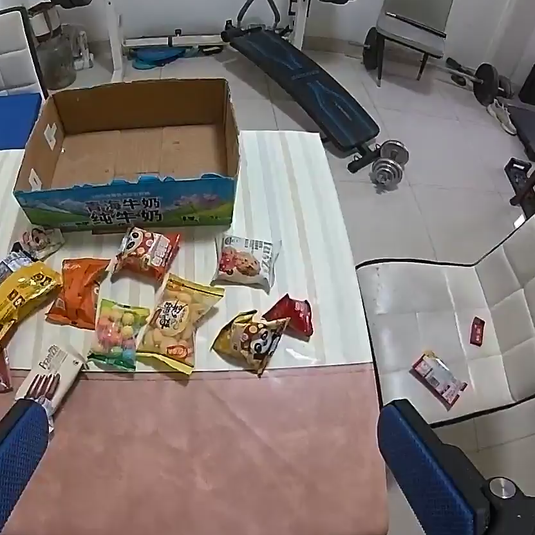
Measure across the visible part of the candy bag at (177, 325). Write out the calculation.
True size ≈ 11.3 cm
Endpoints: (163, 362), (195, 283)
Apparent size = √((195 − 163)² + (362 − 283)²) = 85 px
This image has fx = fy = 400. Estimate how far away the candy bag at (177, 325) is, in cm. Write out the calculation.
Distance from the camera = focal length × true size / apparent size = 400 × 11.3 / 85 = 53.2 cm
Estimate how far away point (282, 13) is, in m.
1.663
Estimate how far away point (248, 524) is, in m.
0.392
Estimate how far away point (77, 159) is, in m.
0.613
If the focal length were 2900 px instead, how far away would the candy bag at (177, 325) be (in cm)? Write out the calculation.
Distance from the camera = focal length × true size / apparent size = 2900 × 11.3 / 85 = 385.5 cm
